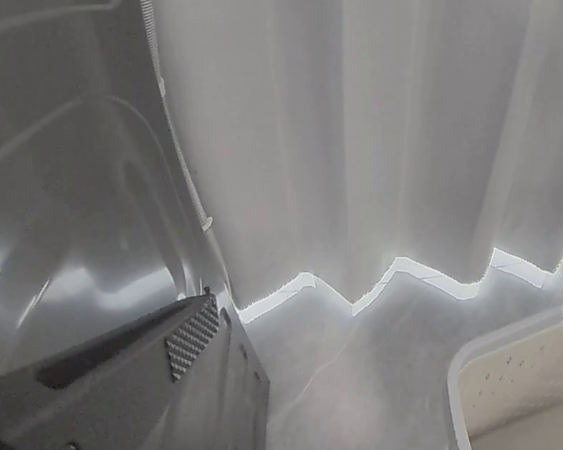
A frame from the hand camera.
Q1. Pixel (x=249, y=176) is how far from the camera? Answer in a sentence.
A1. As far as I can tell, pixel (x=249, y=176) is 59.7 cm from the camera.

Q2. Compare the depth of pixel (x=562, y=339) and pixel (x=446, y=209). Which is farther? Answer in a sentence.
A2. When pixel (x=562, y=339) and pixel (x=446, y=209) are compared by camera distance, the farther is pixel (x=446, y=209).

Q3. How far away does pixel (x=397, y=237) sit from the point where this was shot? Answer in a sentence.
A3. The estimated depth of pixel (x=397, y=237) from the camera is 74.4 cm.

Q4. Tell me the distance between pixel (x=395, y=207) and pixel (x=562, y=339). Answer in a sentence.
A4. Measured in 3D, the distance from pixel (x=395, y=207) to pixel (x=562, y=339) is 39.4 cm.

Q5. Tell me the distance from the viewpoint to pixel (x=395, y=207). Answer in a sentence.
A5. Pixel (x=395, y=207) has a depth from the camera of 67.5 cm.

Q6. Depth to pixel (x=215, y=351), please. Answer in a sentence.
A6. From the lens, pixel (x=215, y=351) is about 43.2 cm away.

